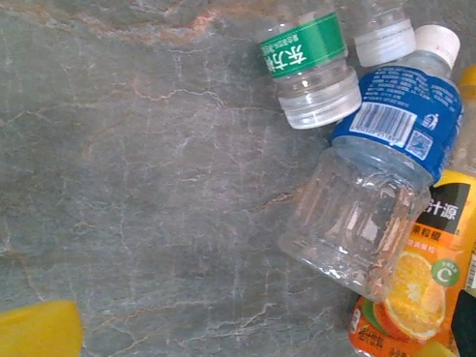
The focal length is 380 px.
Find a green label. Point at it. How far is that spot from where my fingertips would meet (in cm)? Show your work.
Where the fingertips would meet: pixel (265, 309), depth ≈ 9.4 cm
Green label: pixel (311, 44), depth ≈ 17.3 cm
Ahead = object depth − fingertip depth = 17.3 − 9.4 = 7.9 cm
Right of the fingertips ≈ 2.2 cm
Down from the fingertips ≈ -9.1 cm
Total distance = √(ahead² + right² + down²) = √(7.9² + 2.2² + (-9.1)²) = 12.2 cm
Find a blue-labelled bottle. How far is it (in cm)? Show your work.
Pixel: (365, 195)
Edge pixels: (336, 127), (438, 178)
Apparent size = √((438 − 336)² + (178 − 127)²) = 114 px
Real size ≈ 6.0 cm
Distance from the camera = focal length × real size ÷ apparent size = 380 × 6.0 ÷ 114 = 20.0 cm
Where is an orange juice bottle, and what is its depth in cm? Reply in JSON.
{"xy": [435, 266], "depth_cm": 22.2}
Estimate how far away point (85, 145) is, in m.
0.172
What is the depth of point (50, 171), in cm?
16.6
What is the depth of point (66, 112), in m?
0.167
